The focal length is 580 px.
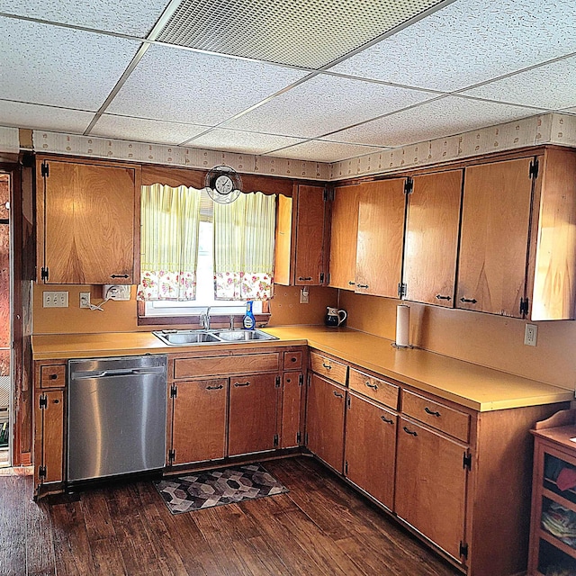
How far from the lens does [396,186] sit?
3.87m

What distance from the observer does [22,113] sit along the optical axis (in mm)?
3195

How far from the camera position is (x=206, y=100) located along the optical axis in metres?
2.73

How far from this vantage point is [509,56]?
1953 mm

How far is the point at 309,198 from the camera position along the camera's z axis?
4648 mm

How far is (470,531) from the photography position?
2.80m

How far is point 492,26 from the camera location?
171cm

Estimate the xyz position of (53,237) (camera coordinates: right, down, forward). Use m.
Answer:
(-1.54, -0.33, 3.82)

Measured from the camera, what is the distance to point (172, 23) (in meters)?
1.78

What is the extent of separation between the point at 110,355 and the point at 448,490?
84.5 inches

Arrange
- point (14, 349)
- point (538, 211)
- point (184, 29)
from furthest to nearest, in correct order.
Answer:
1. point (14, 349)
2. point (538, 211)
3. point (184, 29)

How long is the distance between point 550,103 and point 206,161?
2.47 metres

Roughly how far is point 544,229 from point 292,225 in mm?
2151

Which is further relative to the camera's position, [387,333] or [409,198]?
[387,333]

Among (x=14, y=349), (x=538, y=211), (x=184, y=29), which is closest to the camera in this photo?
(x=184, y=29)

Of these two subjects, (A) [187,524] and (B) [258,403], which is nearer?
(A) [187,524]

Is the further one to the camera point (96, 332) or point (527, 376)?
point (96, 332)

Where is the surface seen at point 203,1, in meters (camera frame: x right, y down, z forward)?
(-0.23, -0.79, 1.62)

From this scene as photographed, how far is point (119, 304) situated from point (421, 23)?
10.4 ft

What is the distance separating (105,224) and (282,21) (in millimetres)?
2570

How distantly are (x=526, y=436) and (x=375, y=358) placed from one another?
1.03 meters

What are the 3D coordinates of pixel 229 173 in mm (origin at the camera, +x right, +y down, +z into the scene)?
(-440, -857, 4355)

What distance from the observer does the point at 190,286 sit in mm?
4473
